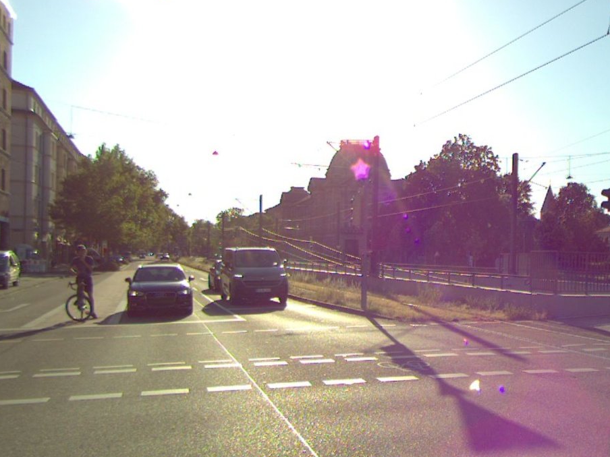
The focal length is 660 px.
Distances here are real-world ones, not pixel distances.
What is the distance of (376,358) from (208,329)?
5725mm

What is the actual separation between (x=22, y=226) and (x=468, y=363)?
70630mm

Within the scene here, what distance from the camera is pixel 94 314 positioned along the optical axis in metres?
19.2

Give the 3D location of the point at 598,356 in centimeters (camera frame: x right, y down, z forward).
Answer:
(467, 197, 990)

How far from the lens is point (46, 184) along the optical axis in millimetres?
79947

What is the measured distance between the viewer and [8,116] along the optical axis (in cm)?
7323

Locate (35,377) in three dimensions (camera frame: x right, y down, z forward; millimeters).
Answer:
(-3346, 1845, 9172)

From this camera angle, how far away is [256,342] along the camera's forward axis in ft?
40.1

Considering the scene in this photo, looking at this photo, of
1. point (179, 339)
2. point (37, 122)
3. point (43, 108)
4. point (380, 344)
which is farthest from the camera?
point (43, 108)

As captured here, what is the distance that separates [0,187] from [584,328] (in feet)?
180

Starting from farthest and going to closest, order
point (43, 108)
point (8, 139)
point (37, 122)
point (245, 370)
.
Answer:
point (43, 108) → point (37, 122) → point (8, 139) → point (245, 370)

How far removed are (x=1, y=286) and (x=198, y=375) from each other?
27651 millimetres

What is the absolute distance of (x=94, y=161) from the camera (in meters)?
74.2

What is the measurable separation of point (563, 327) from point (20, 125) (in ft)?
227

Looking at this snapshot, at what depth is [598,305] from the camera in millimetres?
17117

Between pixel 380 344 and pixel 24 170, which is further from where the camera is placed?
pixel 24 170

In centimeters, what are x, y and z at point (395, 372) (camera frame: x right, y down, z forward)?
(123, 187, 880)

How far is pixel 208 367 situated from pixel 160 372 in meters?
0.66

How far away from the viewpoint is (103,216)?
7318cm

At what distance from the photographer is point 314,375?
873 cm

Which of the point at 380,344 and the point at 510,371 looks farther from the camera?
the point at 380,344

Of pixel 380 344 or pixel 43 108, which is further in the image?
pixel 43 108

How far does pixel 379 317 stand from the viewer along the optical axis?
640 inches
